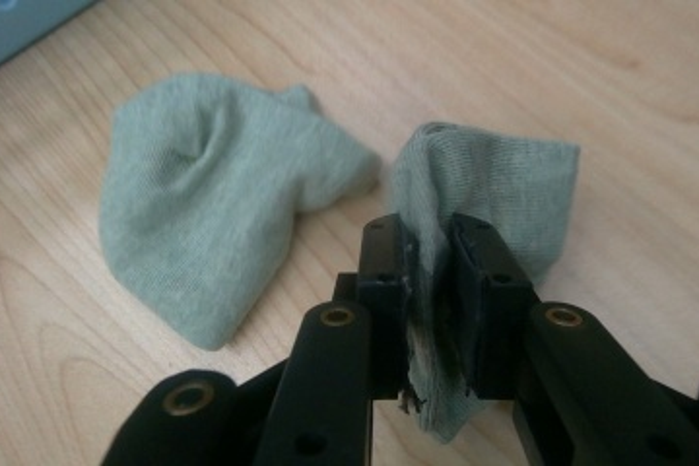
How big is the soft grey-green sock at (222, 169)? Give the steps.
Real size ~ 9.0 cm
Edges: (120, 281), (299, 88)
Size in the image = sqrt((299 - 120)**2 + (281 - 88)**2) = 263 px
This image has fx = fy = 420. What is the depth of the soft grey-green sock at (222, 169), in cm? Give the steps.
Depth = focal length * real size / size in the image = 420 * 9.0 / 263 = 14.4 cm
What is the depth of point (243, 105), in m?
0.138
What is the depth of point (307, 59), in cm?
16.9
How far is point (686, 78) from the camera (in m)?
0.167
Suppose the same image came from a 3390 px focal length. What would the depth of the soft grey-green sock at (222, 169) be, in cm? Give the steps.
Depth = focal length * real size / size in the image = 3390 * 9.0 / 263 = 116.0 cm
